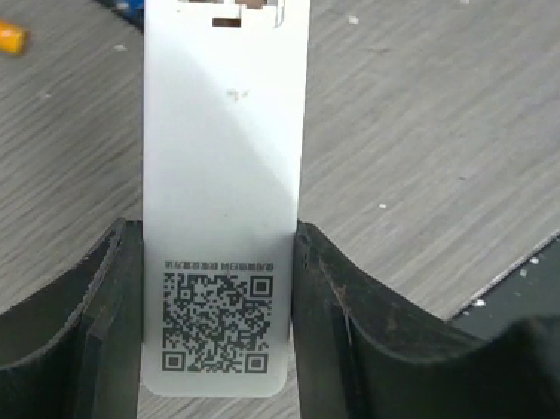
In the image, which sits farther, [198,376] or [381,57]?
[381,57]

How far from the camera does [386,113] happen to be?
242mm

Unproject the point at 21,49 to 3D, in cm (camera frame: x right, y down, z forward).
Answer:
(-9.8, -6.1, 21.0)

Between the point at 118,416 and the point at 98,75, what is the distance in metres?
0.15

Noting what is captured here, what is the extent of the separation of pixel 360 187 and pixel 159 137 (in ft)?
0.43

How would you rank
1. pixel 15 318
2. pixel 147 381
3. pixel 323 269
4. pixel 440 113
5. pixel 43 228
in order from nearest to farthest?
pixel 15 318 → pixel 323 269 → pixel 147 381 → pixel 43 228 → pixel 440 113

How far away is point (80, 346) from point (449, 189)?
0.20 metres

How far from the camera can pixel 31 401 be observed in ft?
0.18

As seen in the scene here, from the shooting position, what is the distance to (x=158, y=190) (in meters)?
0.13

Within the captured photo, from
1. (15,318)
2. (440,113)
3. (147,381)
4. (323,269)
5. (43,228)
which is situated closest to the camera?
(15,318)

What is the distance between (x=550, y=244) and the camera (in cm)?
26.4

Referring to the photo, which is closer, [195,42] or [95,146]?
[195,42]

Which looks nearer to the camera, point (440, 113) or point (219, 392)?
point (219, 392)

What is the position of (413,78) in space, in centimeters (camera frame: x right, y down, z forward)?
(5.5, -5.5, 24.3)

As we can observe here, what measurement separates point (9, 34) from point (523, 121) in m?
0.21

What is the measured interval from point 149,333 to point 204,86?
0.191ft

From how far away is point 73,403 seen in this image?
0.07 meters

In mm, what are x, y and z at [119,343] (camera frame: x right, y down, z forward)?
(-27, 23, 99)

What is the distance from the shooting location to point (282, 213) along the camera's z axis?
13.3 centimetres

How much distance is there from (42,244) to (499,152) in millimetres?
192

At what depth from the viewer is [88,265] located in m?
0.11

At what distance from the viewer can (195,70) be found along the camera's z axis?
4.80 inches

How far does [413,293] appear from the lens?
0.25 metres
